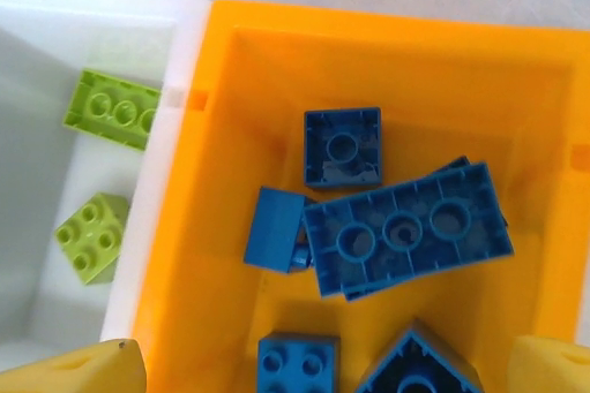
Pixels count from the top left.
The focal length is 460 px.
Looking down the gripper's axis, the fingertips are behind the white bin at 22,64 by 14.0 cm.
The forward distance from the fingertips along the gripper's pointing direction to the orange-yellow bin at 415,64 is 8.0 cm.
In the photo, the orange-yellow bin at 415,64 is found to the right of the gripper.
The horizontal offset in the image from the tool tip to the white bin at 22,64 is 13.5 cm to the left.
